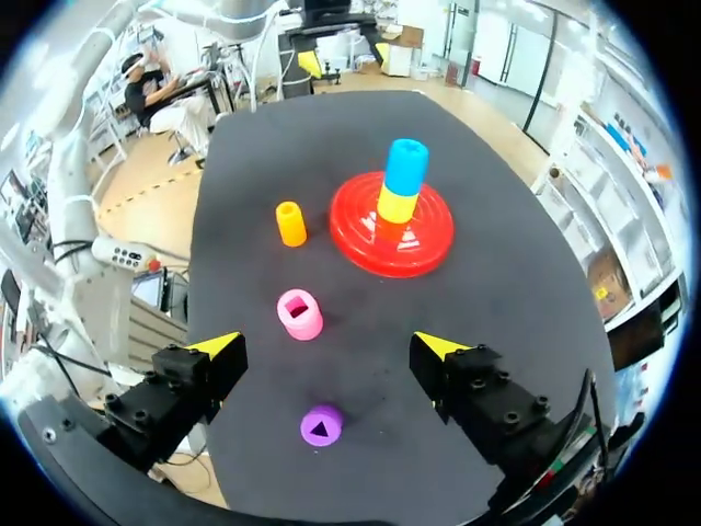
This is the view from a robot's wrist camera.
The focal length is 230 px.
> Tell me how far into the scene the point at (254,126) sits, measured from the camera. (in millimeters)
483 millimeters
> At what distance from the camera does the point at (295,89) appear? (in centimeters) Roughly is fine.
176 centimeters
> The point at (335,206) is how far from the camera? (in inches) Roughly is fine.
12 inches
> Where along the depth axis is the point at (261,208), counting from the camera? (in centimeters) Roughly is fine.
33 centimeters
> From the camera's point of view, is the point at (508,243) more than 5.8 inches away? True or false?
true
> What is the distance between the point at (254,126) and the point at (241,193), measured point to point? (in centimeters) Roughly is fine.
26 centimeters
